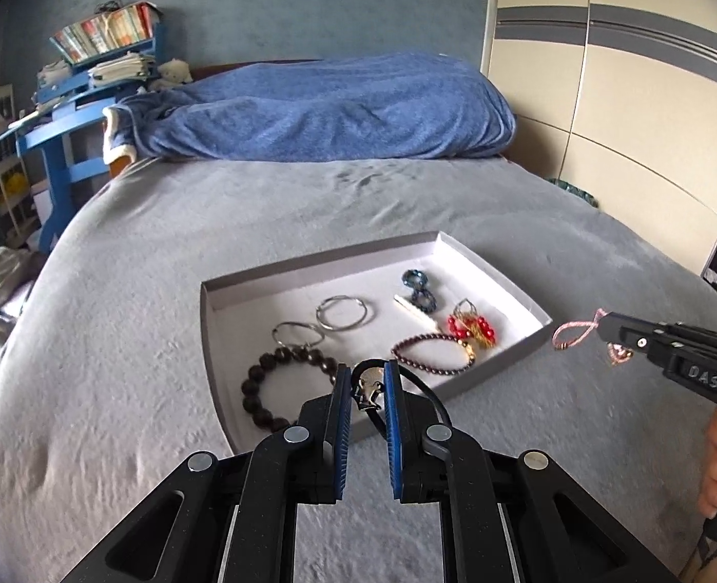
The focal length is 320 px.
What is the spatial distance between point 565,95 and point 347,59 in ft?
3.536

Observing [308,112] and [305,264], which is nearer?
[305,264]

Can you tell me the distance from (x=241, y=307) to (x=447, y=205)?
439 millimetres

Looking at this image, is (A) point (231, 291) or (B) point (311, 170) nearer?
(A) point (231, 291)

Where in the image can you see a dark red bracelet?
(431, 355)

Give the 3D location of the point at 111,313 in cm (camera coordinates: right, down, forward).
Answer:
(-28.3, 2.3, 28.0)

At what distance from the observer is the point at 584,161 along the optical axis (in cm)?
112.7

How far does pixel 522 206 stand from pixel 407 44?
4.852 feet

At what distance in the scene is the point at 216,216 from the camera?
0.489 meters

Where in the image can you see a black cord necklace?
(423, 386)

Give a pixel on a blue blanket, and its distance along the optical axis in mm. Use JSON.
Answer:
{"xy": [318, 111], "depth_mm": 843}

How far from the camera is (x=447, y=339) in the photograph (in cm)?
28.4

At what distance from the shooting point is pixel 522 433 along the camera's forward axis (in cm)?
20.5

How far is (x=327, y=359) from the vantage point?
0.247m

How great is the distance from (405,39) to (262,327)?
190.2 centimetres

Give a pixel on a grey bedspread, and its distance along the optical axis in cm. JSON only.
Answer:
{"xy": [138, 316], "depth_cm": 28.4}

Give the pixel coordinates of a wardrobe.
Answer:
(626,111)

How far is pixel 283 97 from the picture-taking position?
0.913 m

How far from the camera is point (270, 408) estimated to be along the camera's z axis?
8.57 inches

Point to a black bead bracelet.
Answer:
[267, 373]

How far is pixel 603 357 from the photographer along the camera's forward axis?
0.876 feet

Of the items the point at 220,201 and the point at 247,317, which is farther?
the point at 220,201

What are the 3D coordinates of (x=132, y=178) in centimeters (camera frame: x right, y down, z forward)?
(-55.5, -27.7, 59.3)
